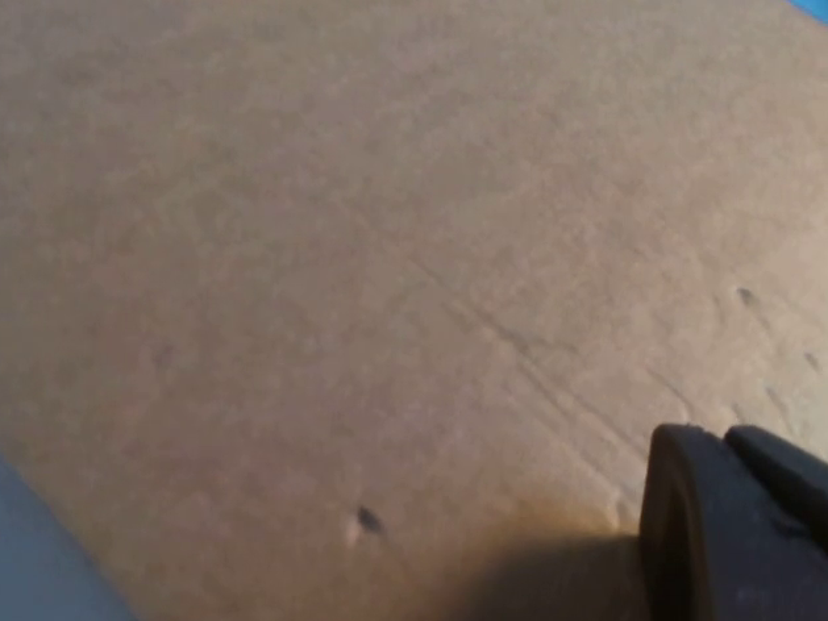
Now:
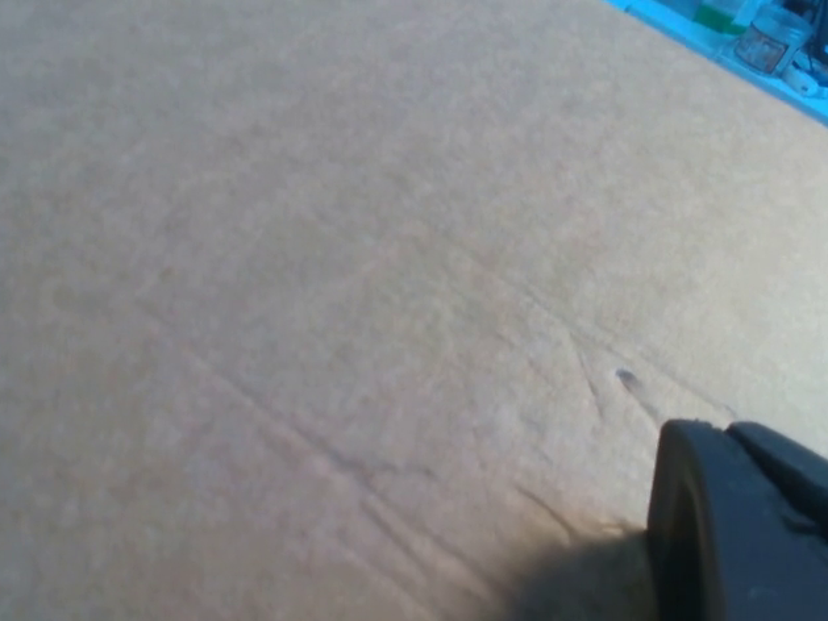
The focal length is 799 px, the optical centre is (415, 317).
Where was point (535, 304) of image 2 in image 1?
[667, 228]
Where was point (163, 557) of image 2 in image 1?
[376, 383]
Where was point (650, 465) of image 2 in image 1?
[759, 363]
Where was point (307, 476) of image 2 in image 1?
[479, 341]
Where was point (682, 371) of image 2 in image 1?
[793, 293]
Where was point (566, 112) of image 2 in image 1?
[703, 67]
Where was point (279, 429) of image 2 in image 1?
[457, 304]
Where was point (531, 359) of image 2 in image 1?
[661, 272]
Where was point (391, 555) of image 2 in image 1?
[543, 404]
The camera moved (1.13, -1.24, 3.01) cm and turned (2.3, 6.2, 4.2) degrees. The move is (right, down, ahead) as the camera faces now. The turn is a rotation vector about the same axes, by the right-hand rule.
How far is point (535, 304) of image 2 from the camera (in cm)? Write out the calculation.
Match in image 1: (667, 228)
Lens distortion: small
Corrected for the turn = (667, 228) rotated by (-2.3, -6.2, -4.2) degrees = (568, 248)
Disparity in y = 248 - 304 = -56 px
Pixels from centre = 248 - 317 = -69 px
Depth = (focal length × move down - pixels from centre × move ahead) / disparity = (799 × (-1.24) - (-69) × 3.01) / (-56) = (-990.76 - (-207.69)) / (-56) = -783.07 / (-56) = 14.0 cm
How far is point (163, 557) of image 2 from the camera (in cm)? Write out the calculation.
Match in image 1: (376, 383)
Lens distortion: small
Corrected for the turn = (376, 383) rotated by (-2.3, -6.2, -4.2) degrees = (294, 422)
Disparity in y = 422 - 557 = -135 px
Pixels from centre = 422 - 317 = 105 px
Depth = (focal length × move down - pixels from centre × move ahead) / disparity = (799 × (-1.24) - 105 × 3.01) / (-135) = (-990.76 - 316.05) / (-135) = -1306.81 / (-135) = 9.7 cm
